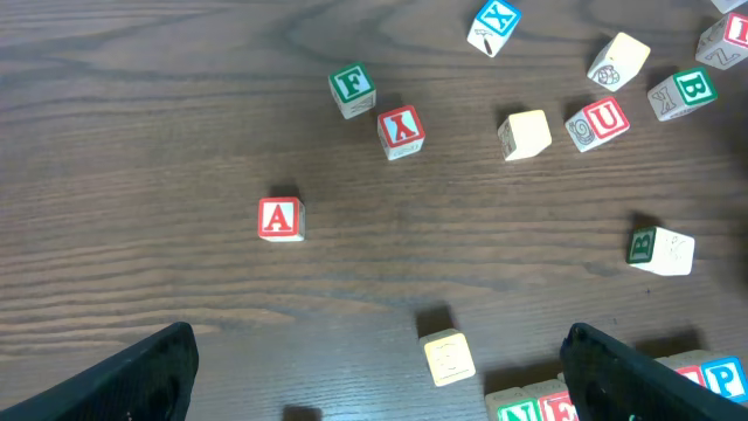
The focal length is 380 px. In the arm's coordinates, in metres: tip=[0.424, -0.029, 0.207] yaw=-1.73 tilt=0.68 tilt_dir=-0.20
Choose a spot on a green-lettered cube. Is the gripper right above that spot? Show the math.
Green-lettered cube: at (352, 83)
Spot straight below the gripper: (367, 312)
Offset right in the image ≈ -0.014 m
Offset up in the image ≈ 0.183 m
Image right, in the arm's axes = (cos(yaw), sin(yaw)) = (cos(-1.73), sin(-1.73)) = (-0.159, -0.987)
Image up, in the arm's axes = (-sin(yaw), cos(yaw)) = (0.987, -0.159)
Move = offset right × image right + offset up × image up = -0.014 × (-0.159, -0.987) + 0.183 × (0.987, -0.159) = (0.183, -0.015) m
Goal = tip + move = (0.424, -0.029) + (0.183, -0.015) = (0.607, -0.044) m
Distance to move = √(0.183² + (-0.015)²) = 0.184 m
Lined up (within 0.02 m)? 0.184 ≥ 0.02, so no
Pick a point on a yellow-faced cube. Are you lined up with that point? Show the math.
Yellow-faced cube: at (445, 344)
Spot straight below the gripper: (367, 312)
Offset right in the image ≈ 0.057 m
Offset up in the image ≈ -0.020 m
Image right, in the arm's axes = (cos(yaw), sin(yaw)) = (cos(-1.73), sin(-1.73)) = (-0.159, -0.987)
Image up, in the arm's axes = (-sin(yaw), cos(yaw)) = (0.987, -0.159)
Move = offset right × image right + offset up × image up = 0.057 × (-0.159, -0.987) + (-0.020) × (0.987, -0.159) = (-0.029, -0.053) m
Goal = tip + move = (0.424, -0.029) + (-0.029, -0.053) = (0.395, -0.082) m
Distance to move = √((-0.029)² + (-0.053)²) = 0.060 m
Lined up (within 0.02 m)? 0.060 ≥ 0.02, so no
